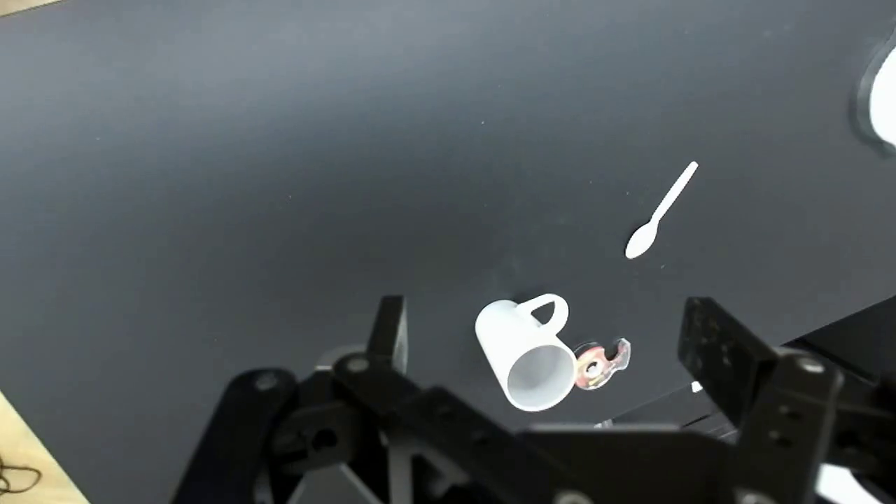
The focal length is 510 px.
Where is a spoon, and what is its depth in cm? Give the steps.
Location: (642, 239)
Edges: (627, 257), (689, 181)
Apparent size = sqrt((689 - 627)^2 + (257 - 181)^2) = 98 px
Real size: about 12.7 cm
Distance from the camera = focal length * real size / apparent size = 510 * 12.7 / 98 = 66.1 cm
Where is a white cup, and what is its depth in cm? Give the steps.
Location: (530, 379)
Edges: (519, 304), (535, 411)
Apparent size = sqrt((535 - 519)^2 + (411 - 304)^2) = 108 px
Real size: about 12.8 cm
Distance from the camera = focal length * real size / apparent size = 510 * 12.8 / 108 = 60.4 cm
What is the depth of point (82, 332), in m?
0.549
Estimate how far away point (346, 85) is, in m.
0.530
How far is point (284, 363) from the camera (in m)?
0.617
